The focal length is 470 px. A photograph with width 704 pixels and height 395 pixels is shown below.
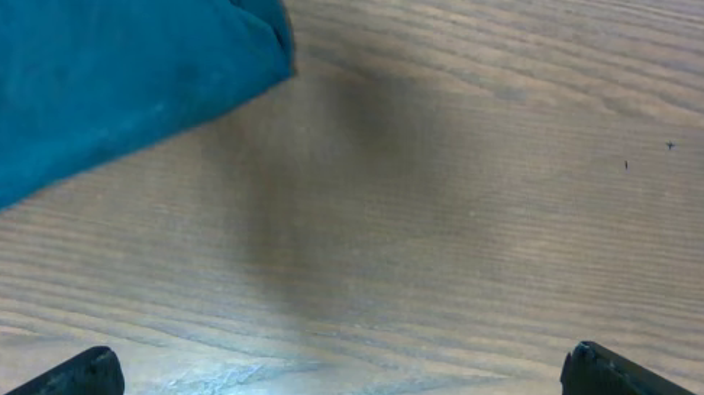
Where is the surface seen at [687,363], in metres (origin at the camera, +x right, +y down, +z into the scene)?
(0.211, 0.105, 0.295)

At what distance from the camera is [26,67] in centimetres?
26.1

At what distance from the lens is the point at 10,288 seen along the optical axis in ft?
0.849

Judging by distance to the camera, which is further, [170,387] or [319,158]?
[319,158]

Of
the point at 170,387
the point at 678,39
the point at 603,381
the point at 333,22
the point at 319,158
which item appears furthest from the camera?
the point at 678,39

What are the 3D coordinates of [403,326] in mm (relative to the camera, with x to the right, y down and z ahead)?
(30, 77, 280)

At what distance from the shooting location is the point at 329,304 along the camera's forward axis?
0.278 meters

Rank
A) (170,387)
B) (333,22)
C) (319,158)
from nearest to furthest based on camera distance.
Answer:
(170,387), (319,158), (333,22)

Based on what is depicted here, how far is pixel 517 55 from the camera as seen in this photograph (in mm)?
333

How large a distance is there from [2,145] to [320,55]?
0.630ft

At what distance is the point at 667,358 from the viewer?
0.295 m

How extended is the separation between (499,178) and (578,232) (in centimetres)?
6.2

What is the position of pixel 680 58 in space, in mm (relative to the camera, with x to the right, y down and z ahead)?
(242, -103, 349)

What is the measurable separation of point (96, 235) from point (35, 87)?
0.291ft

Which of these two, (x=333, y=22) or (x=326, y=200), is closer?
(x=326, y=200)

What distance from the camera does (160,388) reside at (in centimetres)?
25.6

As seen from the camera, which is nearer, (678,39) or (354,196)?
(354,196)

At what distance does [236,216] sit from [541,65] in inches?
9.18

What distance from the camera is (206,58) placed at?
0.266 metres

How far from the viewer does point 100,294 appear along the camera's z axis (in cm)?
26.4

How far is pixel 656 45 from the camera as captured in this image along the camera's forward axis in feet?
1.145

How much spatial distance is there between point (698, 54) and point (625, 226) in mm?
153

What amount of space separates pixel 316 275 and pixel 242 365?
0.066m
